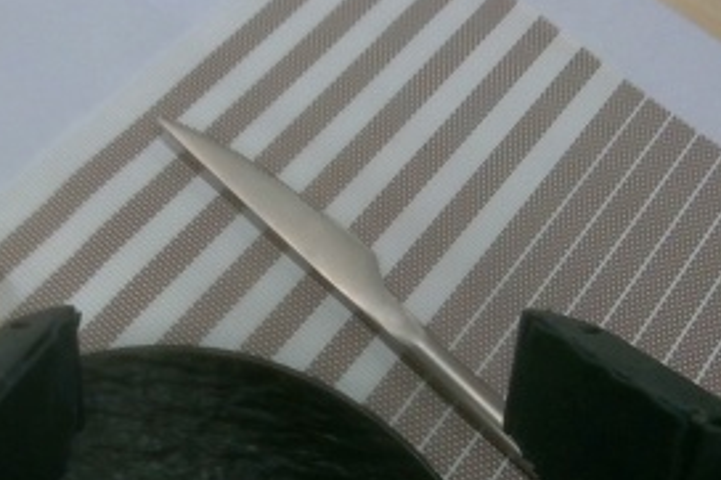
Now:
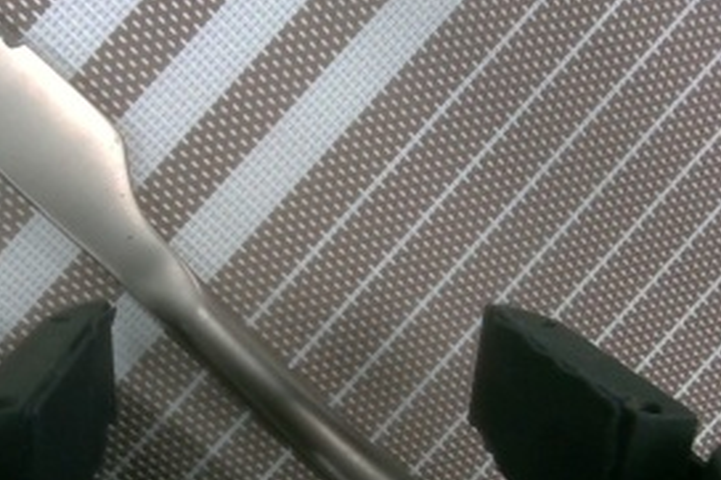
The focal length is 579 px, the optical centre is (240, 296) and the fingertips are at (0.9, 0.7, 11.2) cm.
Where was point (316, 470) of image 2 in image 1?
[496, 445]
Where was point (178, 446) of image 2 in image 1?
[412, 428]
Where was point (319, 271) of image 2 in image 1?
[481, 326]
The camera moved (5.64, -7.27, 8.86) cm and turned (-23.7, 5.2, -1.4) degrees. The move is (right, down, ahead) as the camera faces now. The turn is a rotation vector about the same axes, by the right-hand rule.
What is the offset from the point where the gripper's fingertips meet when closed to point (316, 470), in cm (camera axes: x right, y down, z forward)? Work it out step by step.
Match in image 1: (496, 445)
Lens distortion: small
Without the rotation = (496, 445) rotated by (23.7, -5.2, 1.4) degrees = (430, 206)
Parallax in y = 206 - 470 = -264 px
Pixels from centre = 206 - 296 = -90 px
Depth = (focal length × move down - pixels from centre × move ahead) / parallax = (579 × (-7.27) - (-90) × 8.86) / (-264) = (-4209.33 - (-797.4)) / (-264) = -3411.93 / (-264) = 12.9 cm
Right of the camera = (x - centre x) × depth / focal length = (316 - 240) × 12.9 / 579 = 1.7 cm
Down from the camera = (y - centre y) × depth / focal length = (470 - 296) × 12.9 / 579 = 3.9 cm
Offset = (right, down, depth) - fingertips = (1.7, 3.9, 12.9) - (0.9, 0.7, 11.2) = (0.8, 3.2, 1.7) cm
Between the fingers? no
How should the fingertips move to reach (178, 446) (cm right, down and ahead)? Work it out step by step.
Match in image 1: (412, 428)
Lens distortion: small
Without the rotation = (412, 428) rotated by (23.7, -5.2, 1.4) degrees = (354, 188)
Parallax in y = 188 - 446 = -258 px
Pixels from centre = 188 - 296 = -108 px
Depth = (focal length × move down - pixels from centre × move ahead) / parallax = (579 × (-7.27) - (-108) × 8.86) / (-258) = (-4209.33 - (-956.88)) / (-258) = -3252.45 / (-258) = 12.6 cm
Right of the camera = (x - centre x) × depth / focal length = (178 - 240) × 12.6 / 579 = -1.3 cm
Down from the camera = (y - centre y) × depth / focal length = (446 - 296) × 12.6 / 579 = 3.3 cm
Offset = (right, down, depth) - fingertips = (-1.3, 3.3, 12.6) - (0.9, 0.7, 11.2) = (-2.2, 2.6, 1.4) cm
Between the fingers? no
